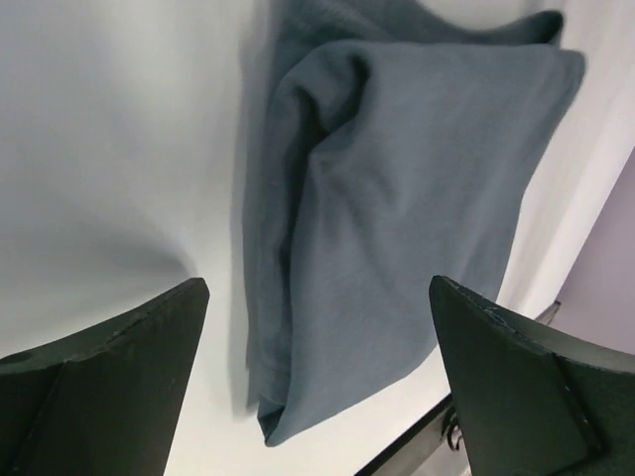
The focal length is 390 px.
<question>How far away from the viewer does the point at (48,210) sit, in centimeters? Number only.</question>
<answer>11.2</answer>
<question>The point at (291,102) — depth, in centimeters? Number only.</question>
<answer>13.3</answer>
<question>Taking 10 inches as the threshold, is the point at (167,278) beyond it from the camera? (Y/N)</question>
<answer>N</answer>
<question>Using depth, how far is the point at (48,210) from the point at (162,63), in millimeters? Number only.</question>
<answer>55</answer>
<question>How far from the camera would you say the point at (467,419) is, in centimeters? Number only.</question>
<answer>11.2</answer>
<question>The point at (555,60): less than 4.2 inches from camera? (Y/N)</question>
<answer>N</answer>
